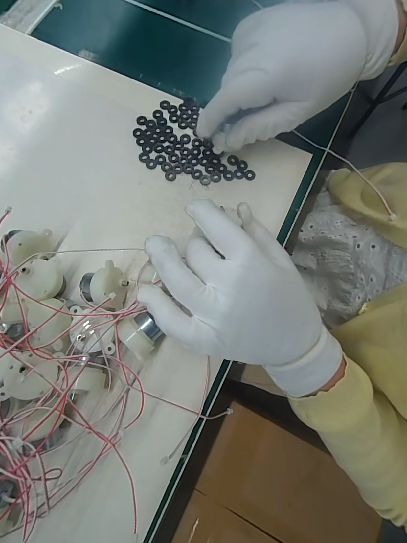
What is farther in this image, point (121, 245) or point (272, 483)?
point (272, 483)

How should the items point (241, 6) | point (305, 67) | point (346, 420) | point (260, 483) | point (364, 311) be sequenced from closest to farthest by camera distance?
point (305, 67), point (346, 420), point (364, 311), point (241, 6), point (260, 483)

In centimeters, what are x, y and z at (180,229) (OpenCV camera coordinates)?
(-2.3, -3.9, 23.5)

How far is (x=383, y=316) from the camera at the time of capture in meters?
0.224

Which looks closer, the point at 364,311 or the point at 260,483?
the point at 364,311

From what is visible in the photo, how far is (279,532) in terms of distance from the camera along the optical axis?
39.4cm

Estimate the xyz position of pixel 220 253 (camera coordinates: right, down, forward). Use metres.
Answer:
(0.012, -0.014, 0.188)

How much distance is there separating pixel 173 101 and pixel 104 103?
0.072m

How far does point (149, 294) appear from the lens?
17.9 cm

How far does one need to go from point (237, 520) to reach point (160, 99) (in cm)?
57.4

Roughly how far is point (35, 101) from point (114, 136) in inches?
3.77

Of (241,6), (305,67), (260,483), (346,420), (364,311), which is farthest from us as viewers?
(260,483)

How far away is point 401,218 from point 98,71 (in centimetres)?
33.2

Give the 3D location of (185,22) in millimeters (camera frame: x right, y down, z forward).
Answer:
(-21, -286, 286)

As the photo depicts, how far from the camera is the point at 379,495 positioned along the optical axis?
24.5cm

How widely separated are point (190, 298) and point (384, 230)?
0.196 metres

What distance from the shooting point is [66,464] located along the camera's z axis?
188mm

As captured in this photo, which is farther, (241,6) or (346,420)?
(241,6)

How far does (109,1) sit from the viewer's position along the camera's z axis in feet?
0.953

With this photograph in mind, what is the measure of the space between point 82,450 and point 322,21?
36.7 cm

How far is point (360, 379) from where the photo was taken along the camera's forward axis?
0.733 ft

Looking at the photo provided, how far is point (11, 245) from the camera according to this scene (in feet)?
0.629

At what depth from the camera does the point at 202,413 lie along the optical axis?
0.200 m
